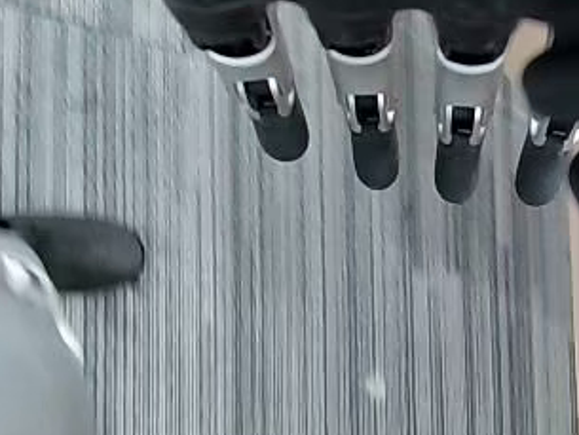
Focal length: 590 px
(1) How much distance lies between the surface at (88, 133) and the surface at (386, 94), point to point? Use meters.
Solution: 0.49 m
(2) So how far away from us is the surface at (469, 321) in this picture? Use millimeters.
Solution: 725 mm
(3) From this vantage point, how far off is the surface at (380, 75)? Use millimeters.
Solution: 160 mm
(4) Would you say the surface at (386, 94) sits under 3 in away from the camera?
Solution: No
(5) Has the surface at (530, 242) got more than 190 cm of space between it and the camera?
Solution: No
